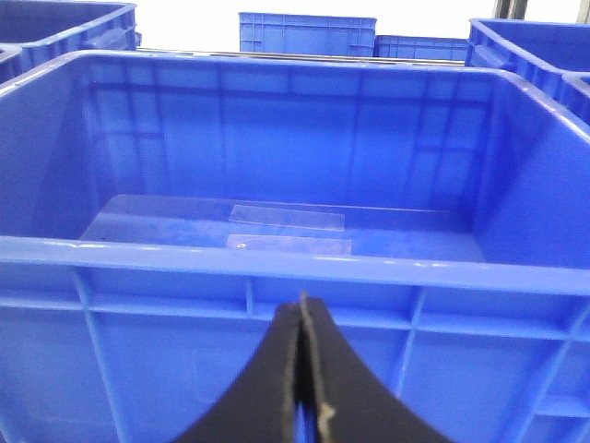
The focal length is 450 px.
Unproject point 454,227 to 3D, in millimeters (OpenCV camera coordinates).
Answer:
(175, 18, 493)

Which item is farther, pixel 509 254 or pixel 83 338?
pixel 509 254

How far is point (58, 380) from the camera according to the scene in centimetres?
22.2

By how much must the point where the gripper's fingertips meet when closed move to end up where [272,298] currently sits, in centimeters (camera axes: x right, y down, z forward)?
(-1.1, 0.5, 7.3)

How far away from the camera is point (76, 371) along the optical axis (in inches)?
8.54

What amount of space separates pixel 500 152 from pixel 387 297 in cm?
30.0

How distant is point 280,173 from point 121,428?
31.7 cm

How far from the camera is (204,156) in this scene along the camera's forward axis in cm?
49.3

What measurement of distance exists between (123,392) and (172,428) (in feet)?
0.117

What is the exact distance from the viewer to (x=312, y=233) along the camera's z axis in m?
0.477

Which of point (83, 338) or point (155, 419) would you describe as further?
point (155, 419)

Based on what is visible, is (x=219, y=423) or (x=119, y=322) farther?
(x=119, y=322)

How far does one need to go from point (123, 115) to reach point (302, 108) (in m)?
0.187

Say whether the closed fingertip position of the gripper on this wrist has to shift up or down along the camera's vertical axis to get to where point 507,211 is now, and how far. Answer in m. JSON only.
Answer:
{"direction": "up", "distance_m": 0.031}

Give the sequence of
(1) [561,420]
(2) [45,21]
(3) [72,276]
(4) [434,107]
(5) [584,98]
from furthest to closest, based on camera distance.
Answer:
(2) [45,21], (4) [434,107], (5) [584,98], (1) [561,420], (3) [72,276]

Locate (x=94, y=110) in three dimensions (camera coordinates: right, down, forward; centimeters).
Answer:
(-20.0, -10.2, 46.3)

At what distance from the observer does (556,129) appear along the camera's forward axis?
13.28 inches

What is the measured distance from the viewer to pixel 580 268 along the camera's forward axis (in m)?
0.300

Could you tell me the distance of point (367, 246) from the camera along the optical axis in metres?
0.461

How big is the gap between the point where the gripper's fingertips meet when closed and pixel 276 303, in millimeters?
75

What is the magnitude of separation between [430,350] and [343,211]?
0.315 metres

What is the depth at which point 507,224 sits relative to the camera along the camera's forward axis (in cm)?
40.6

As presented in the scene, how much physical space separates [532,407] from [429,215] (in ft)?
1.018

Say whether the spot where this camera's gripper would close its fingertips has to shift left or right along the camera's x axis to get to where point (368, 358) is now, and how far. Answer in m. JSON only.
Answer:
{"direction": "right", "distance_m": 0.031}

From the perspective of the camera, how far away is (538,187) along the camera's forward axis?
356 mm

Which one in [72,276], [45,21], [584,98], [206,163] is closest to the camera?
[72,276]

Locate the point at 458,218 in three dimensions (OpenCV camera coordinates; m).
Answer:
(0.185, 0.008, 0.506)
